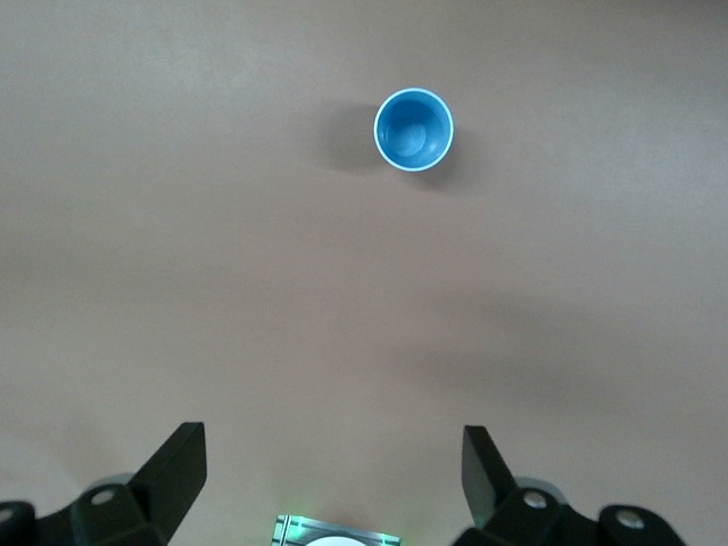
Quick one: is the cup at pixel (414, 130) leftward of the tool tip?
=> No.
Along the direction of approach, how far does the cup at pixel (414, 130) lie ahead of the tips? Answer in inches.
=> 15.3
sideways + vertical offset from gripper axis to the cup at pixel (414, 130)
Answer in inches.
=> 2.8 to the right and 7.5 up
